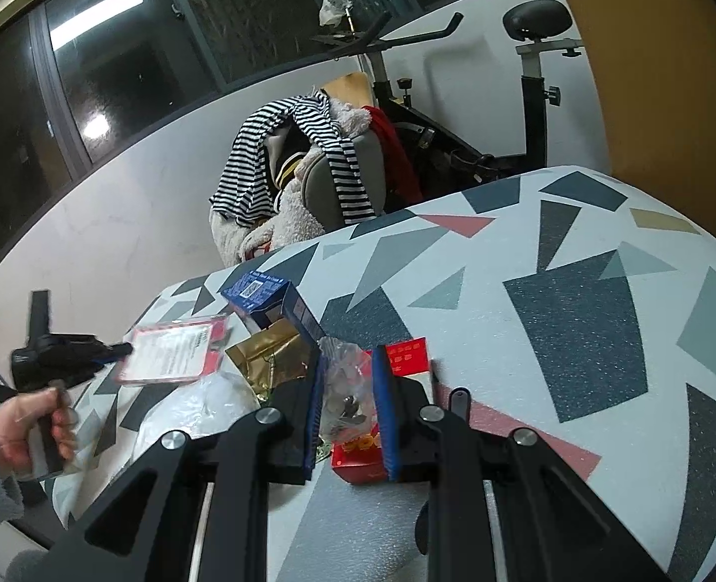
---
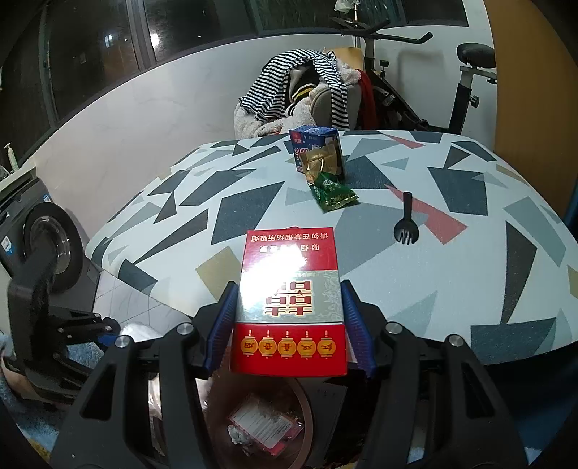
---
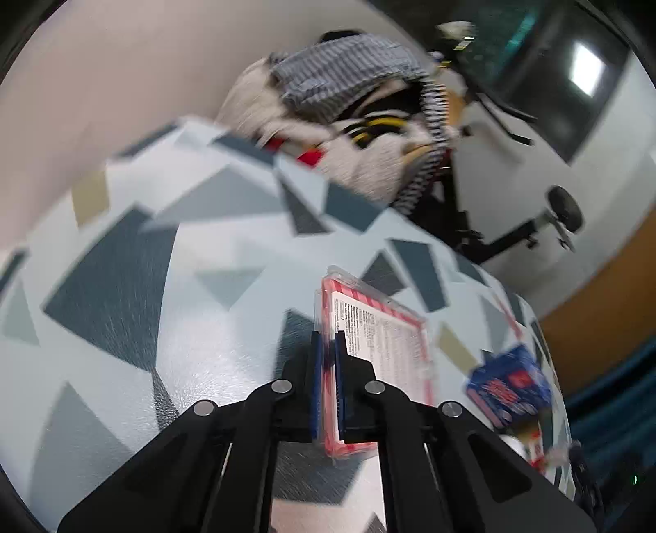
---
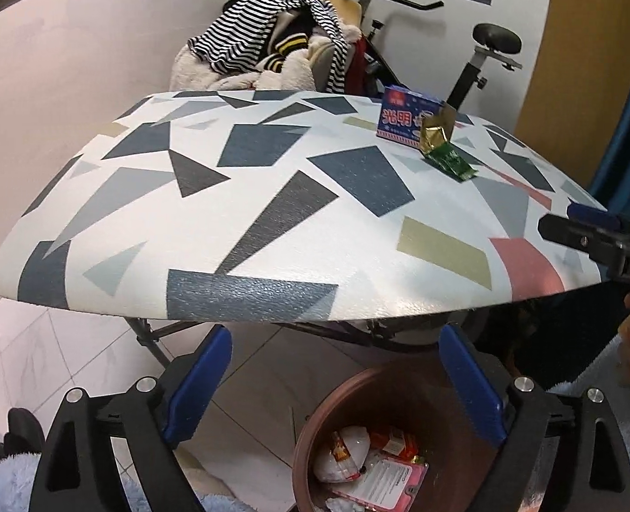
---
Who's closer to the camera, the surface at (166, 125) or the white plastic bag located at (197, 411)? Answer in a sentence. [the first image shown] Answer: The white plastic bag located at (197, 411) is nearer.
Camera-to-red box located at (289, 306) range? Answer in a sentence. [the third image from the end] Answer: The red box located at (289, 306) sits about 4.3 inches away.
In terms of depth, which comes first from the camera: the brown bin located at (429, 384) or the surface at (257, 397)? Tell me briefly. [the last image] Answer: The brown bin located at (429, 384).
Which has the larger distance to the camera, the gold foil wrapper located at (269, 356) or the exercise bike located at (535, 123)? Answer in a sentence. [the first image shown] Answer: The exercise bike lies farther out.
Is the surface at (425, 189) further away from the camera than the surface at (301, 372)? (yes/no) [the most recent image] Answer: no
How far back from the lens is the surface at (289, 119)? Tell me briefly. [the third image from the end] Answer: 32.7 inches from the camera.
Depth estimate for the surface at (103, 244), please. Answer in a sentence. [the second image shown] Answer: It's 14.4 inches away.
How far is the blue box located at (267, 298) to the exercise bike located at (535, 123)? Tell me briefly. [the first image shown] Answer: roughly 32.5 inches
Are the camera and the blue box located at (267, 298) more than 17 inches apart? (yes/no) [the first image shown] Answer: no
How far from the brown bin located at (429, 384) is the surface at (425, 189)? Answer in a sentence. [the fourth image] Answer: They're about 9.7 inches apart.
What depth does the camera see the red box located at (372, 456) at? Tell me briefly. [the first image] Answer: Roughly 5.5 inches from the viewpoint.
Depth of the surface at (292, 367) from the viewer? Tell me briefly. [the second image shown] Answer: Around 3.5 inches.
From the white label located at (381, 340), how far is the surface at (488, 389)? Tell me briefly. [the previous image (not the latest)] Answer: Straight line: 6.8 inches.
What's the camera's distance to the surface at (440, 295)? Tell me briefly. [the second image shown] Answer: Around 6.0 inches.
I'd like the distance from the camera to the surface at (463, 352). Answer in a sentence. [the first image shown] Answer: It's 8.1 inches away.
